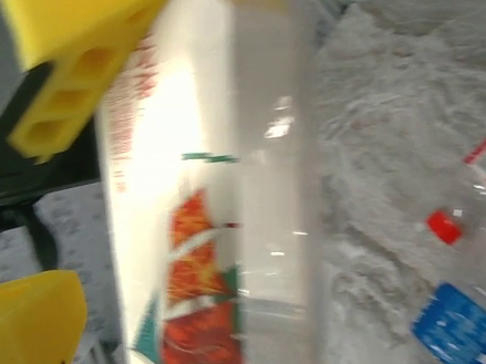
**Is the bottle at (x=465, y=344) located left of the jaws in this frame? Answer yes or no.**
No.

**Quick check: if the gripper pushes 7 centimeters straight ahead, do the fingertips go beyond the bottle at (x=465, y=344)? Answer yes or no.**
No.

